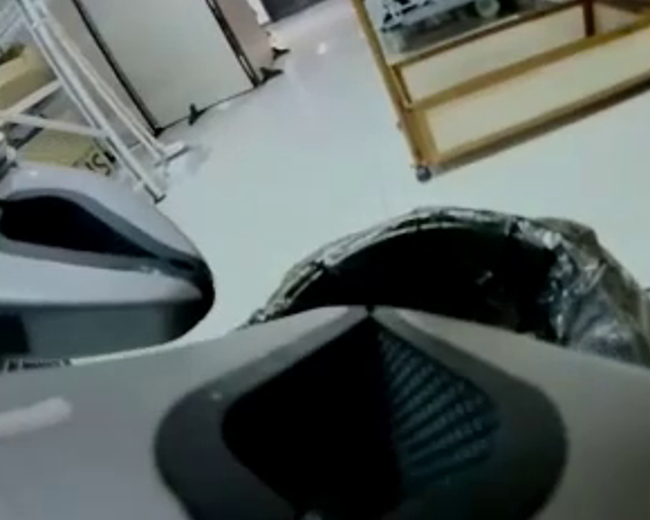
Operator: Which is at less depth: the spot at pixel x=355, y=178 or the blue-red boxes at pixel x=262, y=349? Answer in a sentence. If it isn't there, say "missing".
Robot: missing
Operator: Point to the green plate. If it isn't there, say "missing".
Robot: missing
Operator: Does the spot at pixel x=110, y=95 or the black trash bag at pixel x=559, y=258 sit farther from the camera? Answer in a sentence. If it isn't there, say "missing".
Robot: The spot at pixel x=110, y=95 is further.
